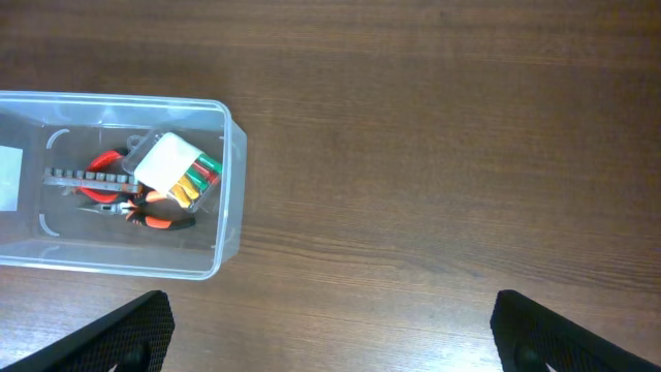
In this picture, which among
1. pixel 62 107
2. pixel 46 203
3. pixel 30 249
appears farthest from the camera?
pixel 46 203

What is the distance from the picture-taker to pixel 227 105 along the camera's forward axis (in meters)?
0.45

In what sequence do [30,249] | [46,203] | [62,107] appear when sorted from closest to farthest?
[62,107] → [30,249] → [46,203]

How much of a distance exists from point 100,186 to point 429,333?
0.46 m

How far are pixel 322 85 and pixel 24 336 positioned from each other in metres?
0.53

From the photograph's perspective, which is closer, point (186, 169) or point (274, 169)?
point (186, 169)

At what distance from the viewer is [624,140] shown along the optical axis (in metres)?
0.41

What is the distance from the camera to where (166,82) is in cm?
45.9

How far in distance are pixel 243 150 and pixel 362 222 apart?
6.94 inches

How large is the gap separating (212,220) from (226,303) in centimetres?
10.9

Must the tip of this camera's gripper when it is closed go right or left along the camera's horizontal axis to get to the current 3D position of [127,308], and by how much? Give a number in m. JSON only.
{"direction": "left", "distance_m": 0.048}

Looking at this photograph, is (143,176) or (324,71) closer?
(143,176)

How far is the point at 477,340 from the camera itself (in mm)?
410

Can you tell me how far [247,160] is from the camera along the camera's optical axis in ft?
1.46

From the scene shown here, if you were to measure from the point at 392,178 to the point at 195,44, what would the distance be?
325 mm

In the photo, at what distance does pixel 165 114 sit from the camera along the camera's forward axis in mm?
382

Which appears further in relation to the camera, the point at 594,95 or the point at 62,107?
the point at 594,95

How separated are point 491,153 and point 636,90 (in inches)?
7.79

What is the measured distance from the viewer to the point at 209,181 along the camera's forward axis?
0.42 metres

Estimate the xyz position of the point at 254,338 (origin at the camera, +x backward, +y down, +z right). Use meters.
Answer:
(-0.428, 0.197, -0.093)

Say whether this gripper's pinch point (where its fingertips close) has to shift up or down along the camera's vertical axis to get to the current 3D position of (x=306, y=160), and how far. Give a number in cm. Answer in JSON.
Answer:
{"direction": "up", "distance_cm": 6.7}

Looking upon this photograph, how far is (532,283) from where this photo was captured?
0.41 meters

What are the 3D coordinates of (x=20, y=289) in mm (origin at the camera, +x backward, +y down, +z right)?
(-453, 143, -419)

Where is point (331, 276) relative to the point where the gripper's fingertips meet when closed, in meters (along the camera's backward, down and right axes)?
(-0.332, 0.081, 0.005)

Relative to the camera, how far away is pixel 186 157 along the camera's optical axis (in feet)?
1.36

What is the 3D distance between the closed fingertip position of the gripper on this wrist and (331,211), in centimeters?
33.8

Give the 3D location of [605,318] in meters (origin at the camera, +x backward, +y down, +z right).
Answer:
(-0.402, 0.162, 0.337)
